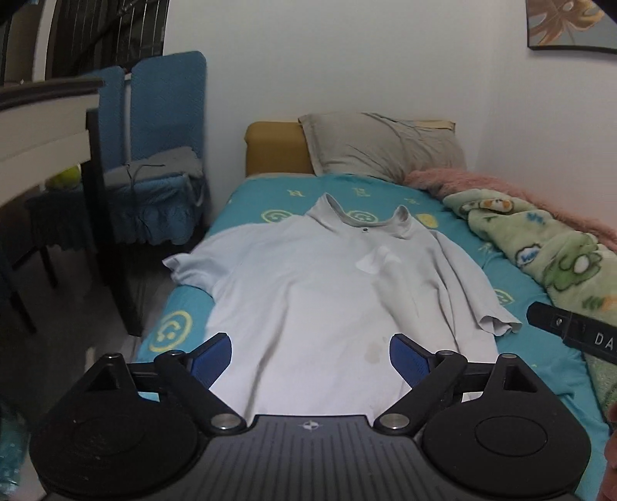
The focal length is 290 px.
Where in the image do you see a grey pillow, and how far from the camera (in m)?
[381,147], 0.957 m

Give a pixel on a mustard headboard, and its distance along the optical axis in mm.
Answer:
(276,148), 1012 mm

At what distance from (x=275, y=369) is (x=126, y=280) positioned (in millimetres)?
676

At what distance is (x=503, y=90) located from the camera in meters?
0.903

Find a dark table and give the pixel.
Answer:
(46, 116)

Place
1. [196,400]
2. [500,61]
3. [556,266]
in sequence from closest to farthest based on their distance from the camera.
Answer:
[196,400] → [556,266] → [500,61]

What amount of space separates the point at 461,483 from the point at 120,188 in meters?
1.008

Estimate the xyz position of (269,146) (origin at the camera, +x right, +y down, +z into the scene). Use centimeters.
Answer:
(-16.1, -46.1, 100.9)

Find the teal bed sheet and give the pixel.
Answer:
(513, 346)

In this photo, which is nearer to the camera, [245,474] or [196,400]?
[245,474]

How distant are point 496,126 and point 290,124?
3.115 feet

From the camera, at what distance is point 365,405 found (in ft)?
0.804

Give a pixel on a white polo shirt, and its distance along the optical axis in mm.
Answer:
[308,292], 395 mm

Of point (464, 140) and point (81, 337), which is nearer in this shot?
point (81, 337)

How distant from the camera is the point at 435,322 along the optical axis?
349mm

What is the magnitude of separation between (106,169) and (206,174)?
0.496m

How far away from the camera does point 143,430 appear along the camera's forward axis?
0.049m

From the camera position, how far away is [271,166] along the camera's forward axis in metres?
1.034

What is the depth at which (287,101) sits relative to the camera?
104.3cm

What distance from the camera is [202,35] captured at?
85.3 centimetres

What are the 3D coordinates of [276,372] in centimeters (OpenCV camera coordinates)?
(-3.5, 10.4, 27.3)

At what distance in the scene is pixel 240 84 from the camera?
0.994m
